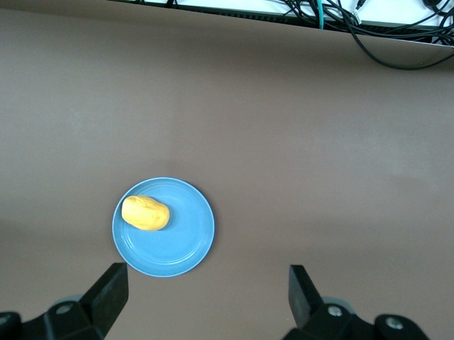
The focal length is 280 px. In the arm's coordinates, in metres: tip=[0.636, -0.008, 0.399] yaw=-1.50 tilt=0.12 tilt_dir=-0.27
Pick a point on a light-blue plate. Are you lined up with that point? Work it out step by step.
Light-blue plate: pixel (169, 251)
Going straight down, the gripper lands at: (214, 199)
Error right in the picture ~ -0.092 m
Error up in the picture ~ -0.103 m
Picture right, in the arm's axes = (cos(yaw), sin(yaw)) = (cos(-1.50), sin(-1.50)) = (0.071, -0.997)
Picture up, in the arm's axes = (-sin(yaw), cos(yaw)) = (0.997, 0.071)
Move = error right * picture right + error up * picture up = -0.092 * (0.071, -0.997) + (-0.103) * (0.997, 0.071) = (-0.109, 0.084) m
New position = tip + move = (0.636, -0.008) + (-0.109, 0.084) = (0.527, 0.076) m
Length of the move = sqrt((-0.109)**2 + 0.084**2) = 0.138 m
Lined up (within 0.02 m)? 0.138 >= 0.02, so no
